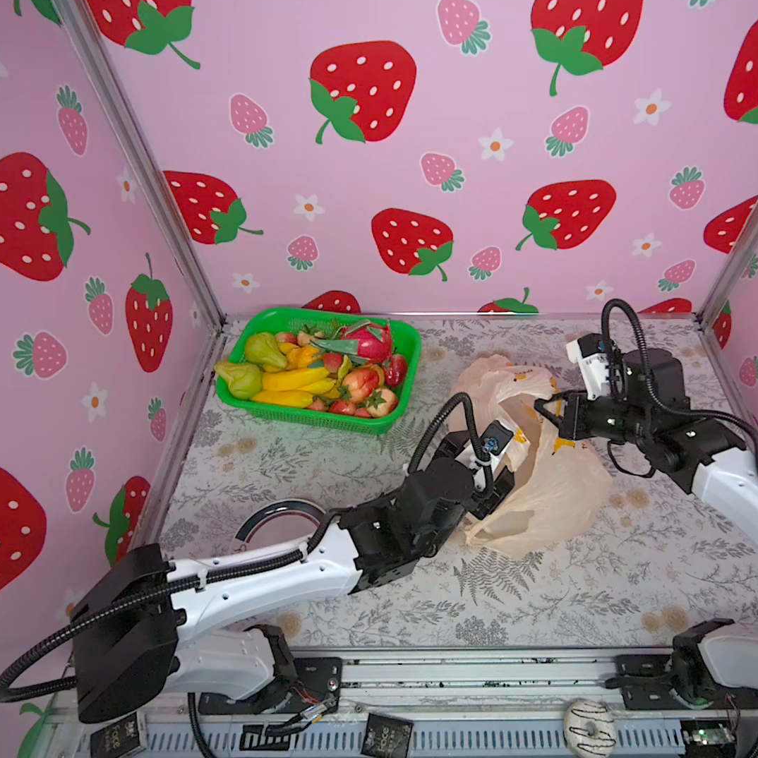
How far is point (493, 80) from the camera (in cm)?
87.1
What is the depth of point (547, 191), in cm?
103.5
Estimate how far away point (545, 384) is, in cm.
76.4
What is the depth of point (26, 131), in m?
0.77
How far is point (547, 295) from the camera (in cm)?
123.9
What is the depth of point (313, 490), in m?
0.95
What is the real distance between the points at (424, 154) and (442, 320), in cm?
39.3
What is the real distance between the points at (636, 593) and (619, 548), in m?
0.07
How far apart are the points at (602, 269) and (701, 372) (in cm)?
31.7
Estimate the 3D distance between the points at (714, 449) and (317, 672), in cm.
63.2
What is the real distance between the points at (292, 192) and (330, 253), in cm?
16.3
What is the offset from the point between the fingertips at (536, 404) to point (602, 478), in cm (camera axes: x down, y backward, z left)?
12.2, -2.9, -11.3
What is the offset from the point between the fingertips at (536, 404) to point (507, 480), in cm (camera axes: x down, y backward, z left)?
9.0, 12.9, 6.2
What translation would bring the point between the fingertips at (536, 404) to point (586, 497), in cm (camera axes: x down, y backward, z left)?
15.0, -1.7, -8.3
